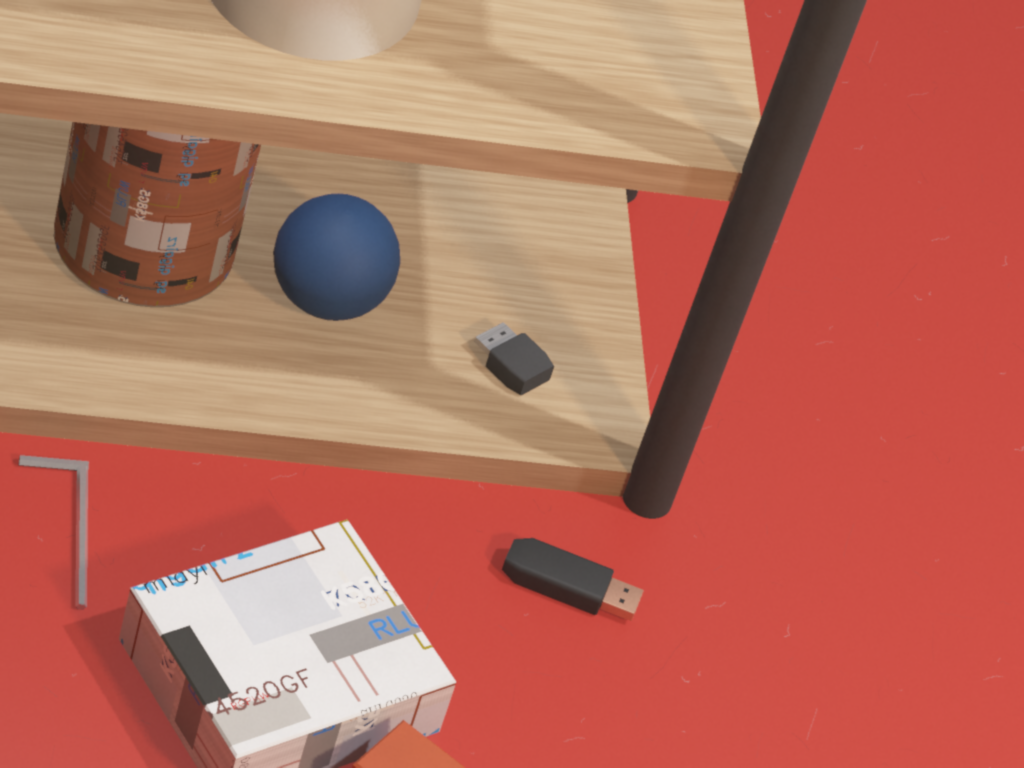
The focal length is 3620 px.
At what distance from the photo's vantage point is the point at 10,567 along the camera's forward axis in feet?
3.988

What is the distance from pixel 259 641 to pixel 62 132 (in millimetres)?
254

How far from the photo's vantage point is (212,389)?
1.272 m

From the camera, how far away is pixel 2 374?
4.118 ft

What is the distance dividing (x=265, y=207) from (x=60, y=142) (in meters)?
0.079

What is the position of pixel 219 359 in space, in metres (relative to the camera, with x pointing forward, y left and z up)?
(1.282, 0.104, 0.009)

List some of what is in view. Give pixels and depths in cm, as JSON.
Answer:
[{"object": "plug", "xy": [515, 359], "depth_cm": 130.1}, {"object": "hex key", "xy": [80, 515], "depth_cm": 123.3}]

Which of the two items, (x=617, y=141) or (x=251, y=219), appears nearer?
(x=617, y=141)

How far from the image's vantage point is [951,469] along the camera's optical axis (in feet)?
4.409

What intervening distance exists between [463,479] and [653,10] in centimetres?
18.3

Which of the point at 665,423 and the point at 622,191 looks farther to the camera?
the point at 622,191

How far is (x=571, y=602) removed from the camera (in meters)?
1.255

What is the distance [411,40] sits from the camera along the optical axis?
46.83 inches

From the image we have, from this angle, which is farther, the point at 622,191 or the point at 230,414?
the point at 622,191

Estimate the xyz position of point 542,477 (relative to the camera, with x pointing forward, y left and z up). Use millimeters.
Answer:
(1288, -11, -33)

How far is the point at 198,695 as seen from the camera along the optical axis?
1.161m

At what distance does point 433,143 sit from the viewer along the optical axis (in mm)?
1164

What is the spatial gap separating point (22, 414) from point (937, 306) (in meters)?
0.369
